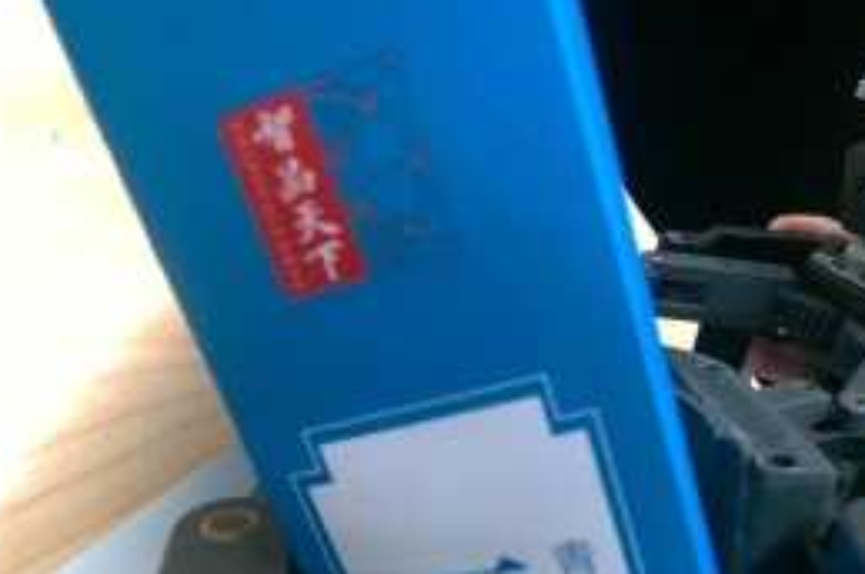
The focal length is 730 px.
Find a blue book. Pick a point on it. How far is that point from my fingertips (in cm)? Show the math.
Where the fingertips would meet: pixel (512, 405), depth ≈ 11.2 cm
Blue book: pixel (349, 108), depth ≈ 5.3 cm
Ahead = object depth − fingertip depth = 5.3 − 11.2 = -5.9 cm
Right of the fingertips ≈ -1.8 cm
Down from the fingertips ≈ -2.5 cm
Distance = √(ahead² + right² + down²) = √((-5.9)² + (-1.8)² + (-2.5)²) = 6.7 cm
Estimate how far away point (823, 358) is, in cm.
22.6
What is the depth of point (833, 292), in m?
0.224
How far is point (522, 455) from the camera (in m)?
0.062
